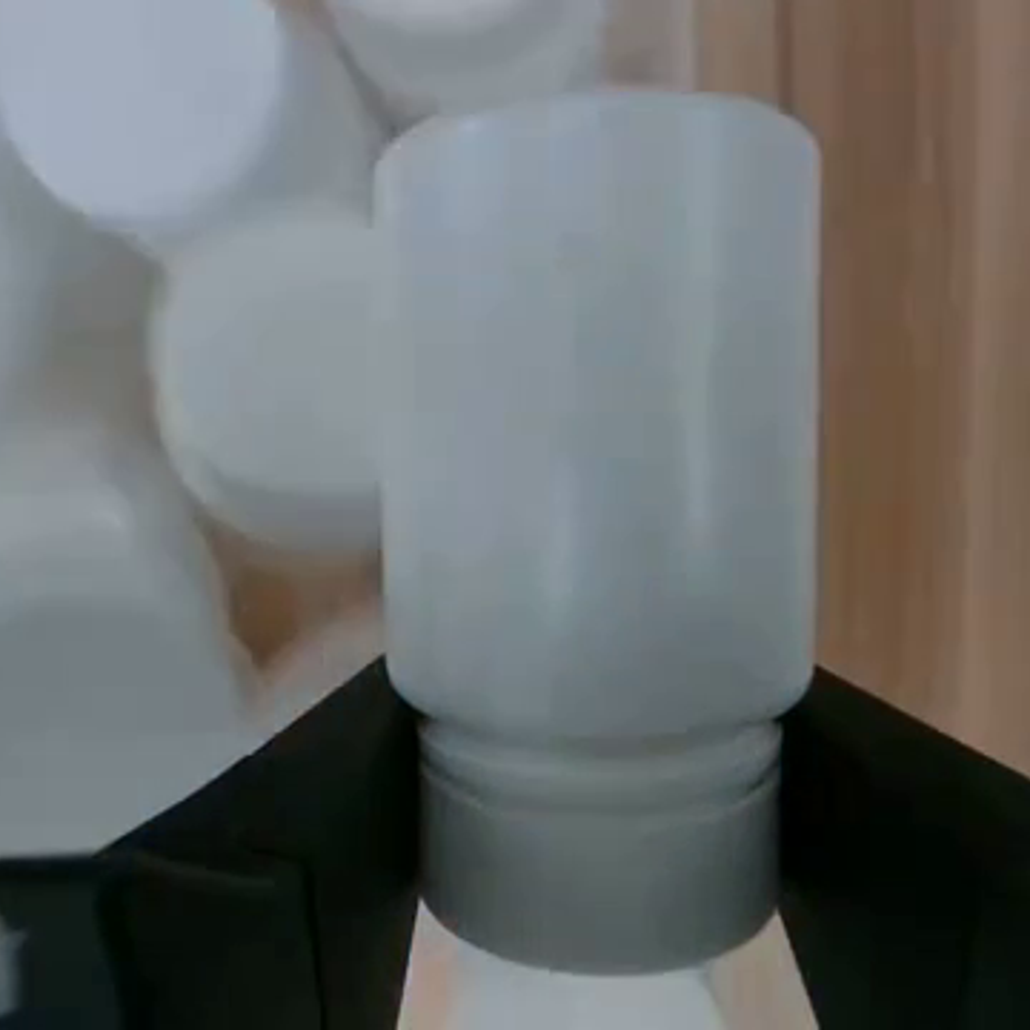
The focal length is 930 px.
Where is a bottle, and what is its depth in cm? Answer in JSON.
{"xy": [596, 218], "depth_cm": 6.8}
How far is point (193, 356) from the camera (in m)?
0.112
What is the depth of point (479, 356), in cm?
7.3
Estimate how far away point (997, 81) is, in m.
0.165
